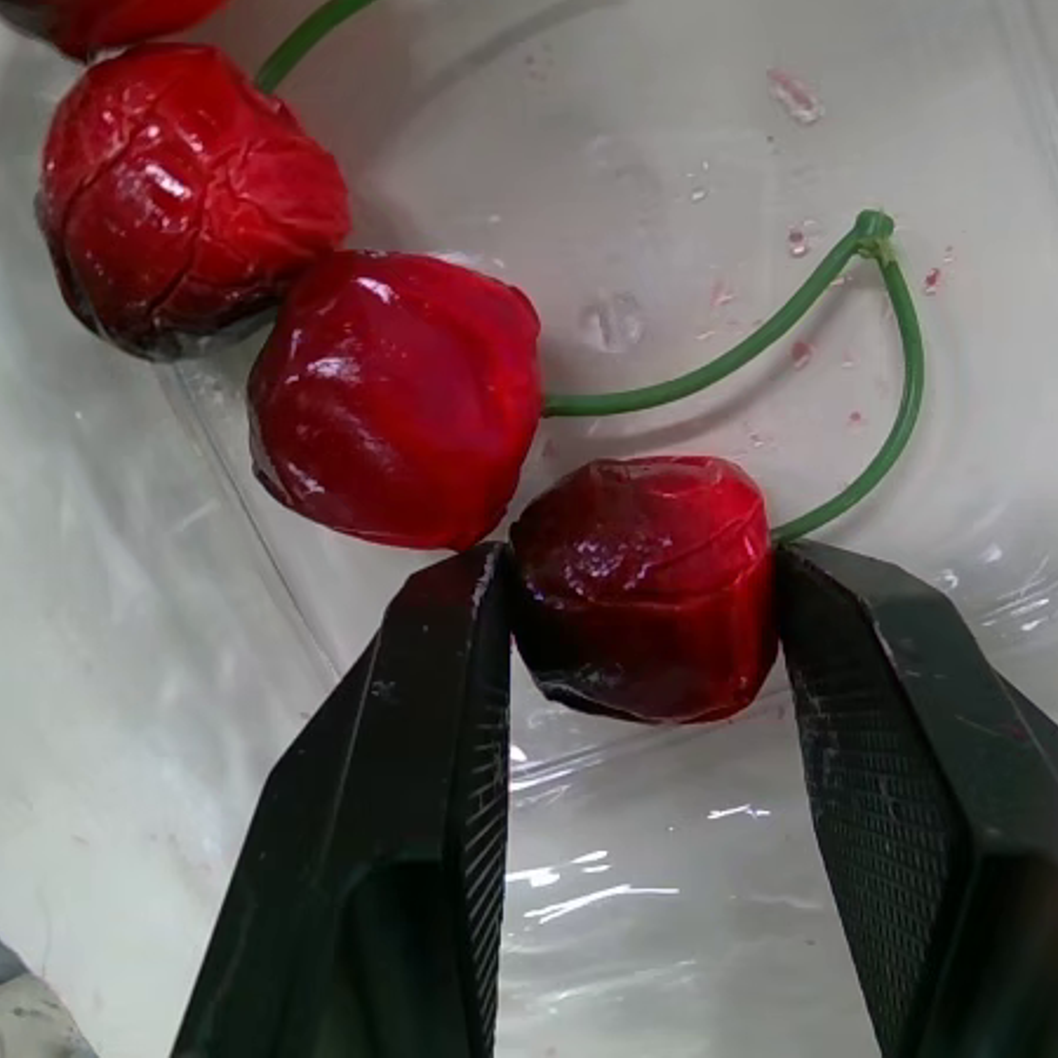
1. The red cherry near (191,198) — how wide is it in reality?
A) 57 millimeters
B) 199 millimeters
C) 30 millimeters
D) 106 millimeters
C)
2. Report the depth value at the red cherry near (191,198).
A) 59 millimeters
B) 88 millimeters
B)
